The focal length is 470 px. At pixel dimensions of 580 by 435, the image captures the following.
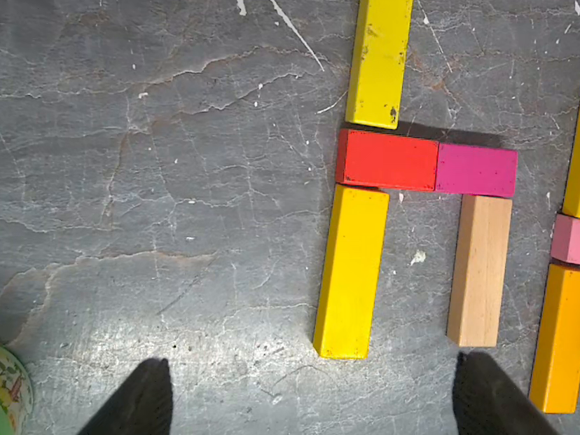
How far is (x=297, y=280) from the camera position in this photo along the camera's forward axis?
283 millimetres

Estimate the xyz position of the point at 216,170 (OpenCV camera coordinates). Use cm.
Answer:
(-4.0, -2.6, 25.9)

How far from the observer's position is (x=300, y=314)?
0.287 metres

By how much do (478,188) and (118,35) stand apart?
0.224 meters

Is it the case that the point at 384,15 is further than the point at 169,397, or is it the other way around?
the point at 384,15

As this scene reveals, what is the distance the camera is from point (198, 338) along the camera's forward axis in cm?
27.3

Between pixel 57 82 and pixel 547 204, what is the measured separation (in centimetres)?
31.6

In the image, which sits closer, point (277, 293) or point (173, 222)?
point (173, 222)

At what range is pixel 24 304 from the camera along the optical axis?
0.806ft

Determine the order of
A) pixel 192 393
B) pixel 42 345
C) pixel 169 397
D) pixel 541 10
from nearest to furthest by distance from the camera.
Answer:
pixel 169 397
pixel 42 345
pixel 192 393
pixel 541 10

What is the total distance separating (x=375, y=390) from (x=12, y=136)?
243 mm

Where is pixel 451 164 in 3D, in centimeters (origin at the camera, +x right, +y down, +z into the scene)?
(9.9, -3.1, 28.1)

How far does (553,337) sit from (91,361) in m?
0.286

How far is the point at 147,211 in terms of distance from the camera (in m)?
0.253

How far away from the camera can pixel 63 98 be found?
23.2 cm

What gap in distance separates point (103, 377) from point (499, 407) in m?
0.226

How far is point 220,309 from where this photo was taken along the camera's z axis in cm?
27.3

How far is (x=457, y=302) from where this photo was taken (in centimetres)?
30.8

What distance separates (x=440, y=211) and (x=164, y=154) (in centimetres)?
17.3

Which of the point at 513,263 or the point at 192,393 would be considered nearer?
the point at 192,393

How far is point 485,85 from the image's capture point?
297 mm

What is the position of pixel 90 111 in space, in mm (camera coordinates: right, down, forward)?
(-100, -51, 236)

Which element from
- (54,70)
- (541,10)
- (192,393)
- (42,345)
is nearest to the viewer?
(54,70)
